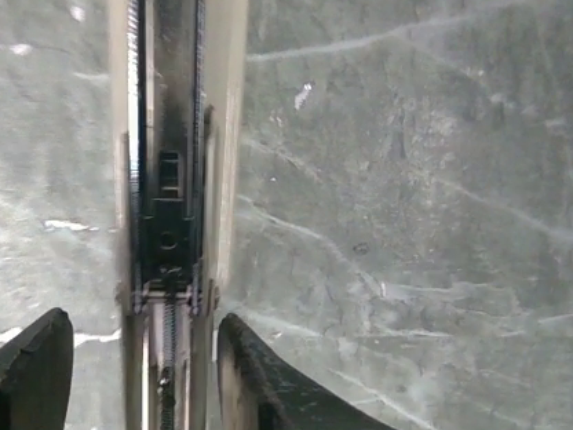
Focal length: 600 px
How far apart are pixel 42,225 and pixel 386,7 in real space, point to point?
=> 10.7 cm
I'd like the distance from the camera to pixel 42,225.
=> 16.0 cm
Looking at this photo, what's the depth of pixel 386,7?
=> 15.7 cm
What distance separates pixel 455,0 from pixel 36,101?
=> 10.9 cm
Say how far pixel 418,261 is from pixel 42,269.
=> 10.7 cm
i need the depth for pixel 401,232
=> 17.4 cm
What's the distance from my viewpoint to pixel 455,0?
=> 15.9 cm
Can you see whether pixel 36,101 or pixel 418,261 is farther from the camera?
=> pixel 418,261
